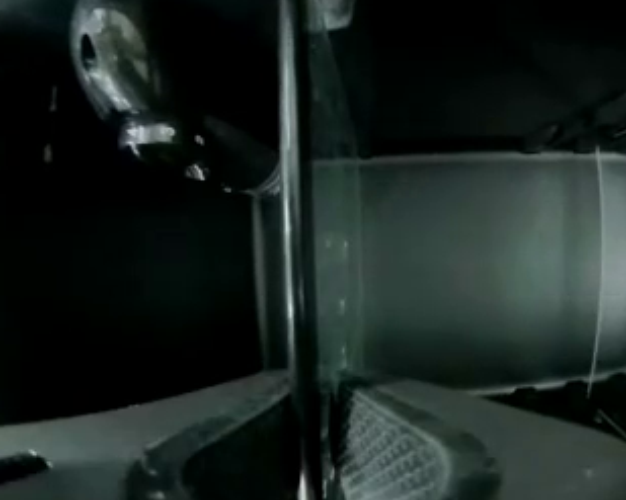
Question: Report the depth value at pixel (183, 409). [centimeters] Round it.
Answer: 7 cm

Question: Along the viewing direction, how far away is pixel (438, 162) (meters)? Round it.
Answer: 0.30 m

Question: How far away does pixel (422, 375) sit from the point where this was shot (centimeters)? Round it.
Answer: 32 cm

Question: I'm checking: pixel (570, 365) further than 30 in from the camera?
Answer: No

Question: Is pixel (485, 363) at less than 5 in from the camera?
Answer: No

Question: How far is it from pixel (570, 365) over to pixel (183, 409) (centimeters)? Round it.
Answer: 42 cm

